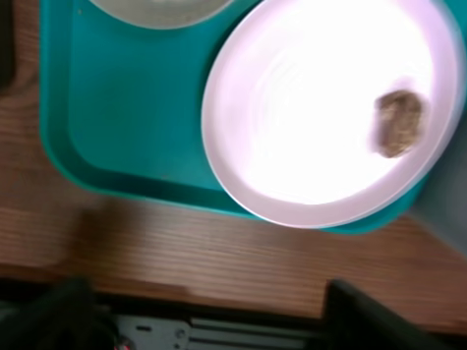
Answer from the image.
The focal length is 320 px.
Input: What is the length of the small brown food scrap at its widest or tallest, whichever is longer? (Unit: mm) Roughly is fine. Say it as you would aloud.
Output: forty-eight millimetres
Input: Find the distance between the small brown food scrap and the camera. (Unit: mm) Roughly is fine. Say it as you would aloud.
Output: two hundred thirty-nine millimetres
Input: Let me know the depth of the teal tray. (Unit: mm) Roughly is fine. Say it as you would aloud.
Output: two hundred thirty-one millimetres
